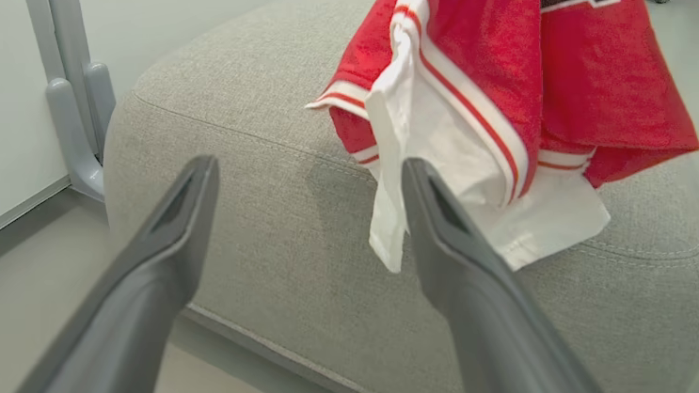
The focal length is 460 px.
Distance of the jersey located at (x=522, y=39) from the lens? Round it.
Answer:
about 24 centimeters
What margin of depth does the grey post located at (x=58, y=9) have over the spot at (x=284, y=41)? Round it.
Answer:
about 10 centimeters
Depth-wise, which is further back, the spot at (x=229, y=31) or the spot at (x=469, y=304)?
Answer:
the spot at (x=229, y=31)
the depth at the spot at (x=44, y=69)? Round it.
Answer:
about 61 centimeters
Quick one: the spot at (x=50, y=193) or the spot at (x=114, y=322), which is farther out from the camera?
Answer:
the spot at (x=50, y=193)
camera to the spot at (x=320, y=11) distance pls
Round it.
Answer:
about 60 centimeters
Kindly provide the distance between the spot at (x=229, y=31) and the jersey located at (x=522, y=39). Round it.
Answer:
about 40 centimeters
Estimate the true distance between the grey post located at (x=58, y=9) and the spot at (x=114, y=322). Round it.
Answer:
about 72 centimeters
